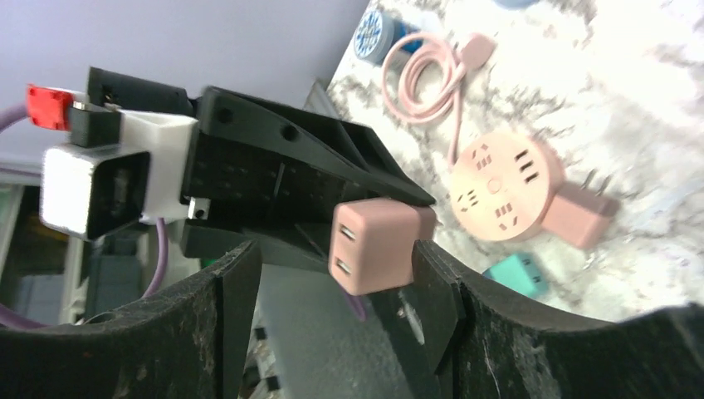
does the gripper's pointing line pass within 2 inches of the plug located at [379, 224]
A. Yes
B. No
A
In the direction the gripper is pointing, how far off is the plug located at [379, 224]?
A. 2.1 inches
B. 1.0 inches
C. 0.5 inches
C
